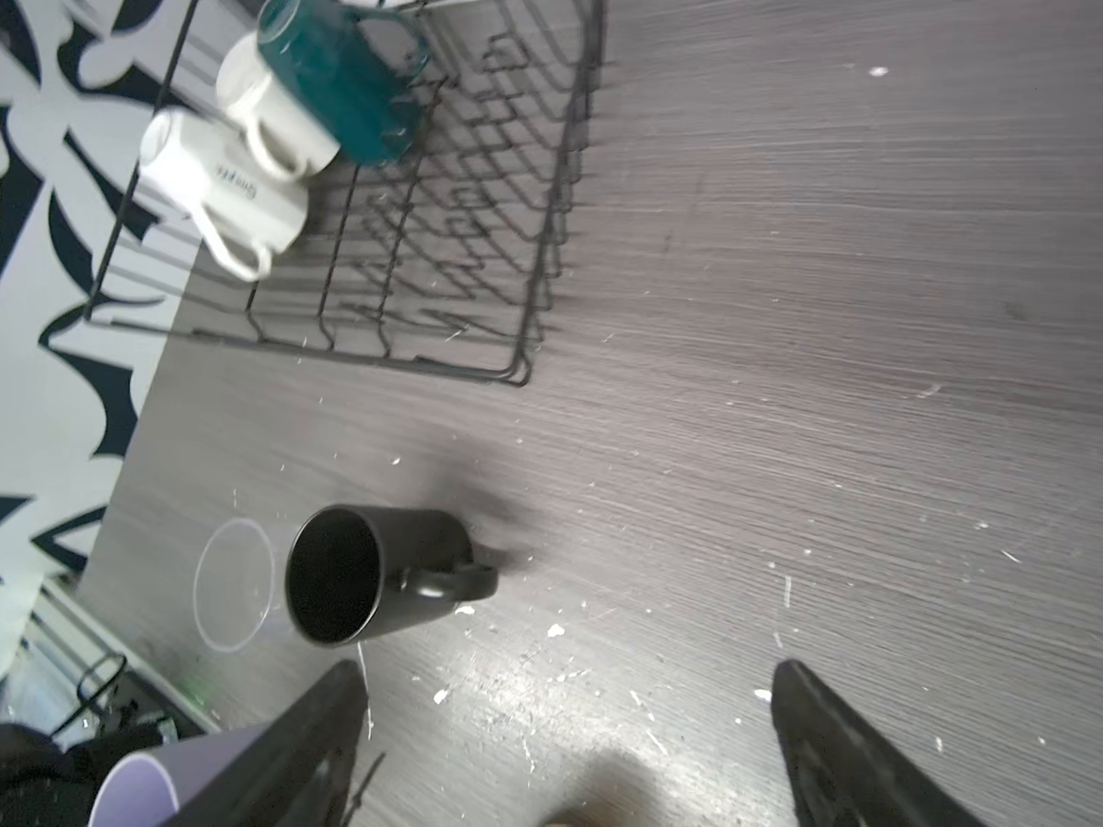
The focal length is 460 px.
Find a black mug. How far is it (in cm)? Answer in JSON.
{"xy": [367, 573], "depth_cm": 34.8}
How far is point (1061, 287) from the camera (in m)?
0.257
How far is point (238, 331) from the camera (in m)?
0.515
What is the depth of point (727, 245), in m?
0.333
